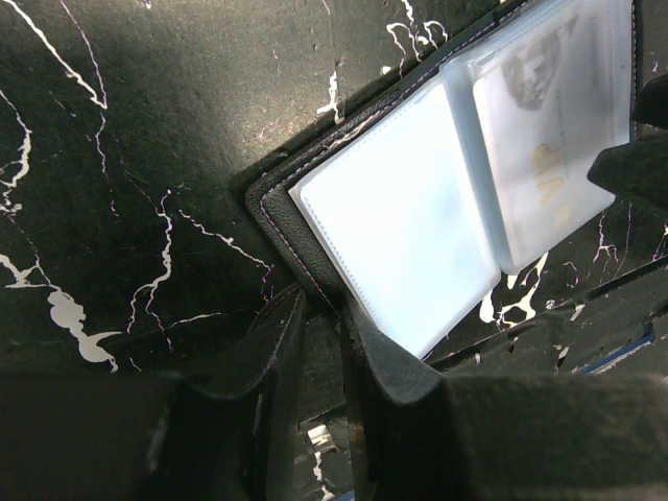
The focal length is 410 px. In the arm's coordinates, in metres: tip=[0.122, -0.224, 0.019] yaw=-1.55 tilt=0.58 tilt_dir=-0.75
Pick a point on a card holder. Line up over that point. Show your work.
Card holder: at (269, 203)
Where the gripper would land: (318, 301)
Error right in the picture: about -0.017 m
Error up in the picture: about 0.041 m
Picture right, in the arm's axes = (cos(yaw), sin(yaw)) = (cos(-1.55), sin(-1.55)) = (0.021, -1.000)
Picture up, in the arm's axes = (-sin(yaw), cos(yaw)) = (1.000, 0.021)
Move = error right * picture right + error up * picture up = -0.017 * (0.021, -1.000) + 0.041 * (1.000, 0.021) = (0.041, 0.018) m
Target = tip + move = (0.122, -0.224) + (0.041, 0.018) = (0.163, -0.206) m
Length of the move = sqrt(0.041^2 + 0.018^2) = 0.045 m
Already lined up (within 0.02 m)? 0.045 >= 0.02, so no
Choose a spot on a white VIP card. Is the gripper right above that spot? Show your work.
White VIP card: at (546, 91)
Where the gripper would land: (318, 301)
Error right in the picture: about 0.080 m
Error up in the picture: about 0.071 m
Picture right, in the arm's axes = (cos(yaw), sin(yaw)) = (cos(-1.55), sin(-1.55)) = (0.021, -1.000)
Picture up, in the arm's axes = (-sin(yaw), cos(yaw)) = (1.000, 0.021)
Move = error right * picture right + error up * picture up = 0.080 * (0.021, -1.000) + 0.071 * (1.000, 0.021) = (0.073, -0.079) m
Target = tip + move = (0.122, -0.224) + (0.073, -0.079) = (0.195, -0.303) m
Length of the move = sqrt(0.073^2 + (-0.079)^2) = 0.108 m
Lined up (within 0.02 m)? 0.108 >= 0.02, so no
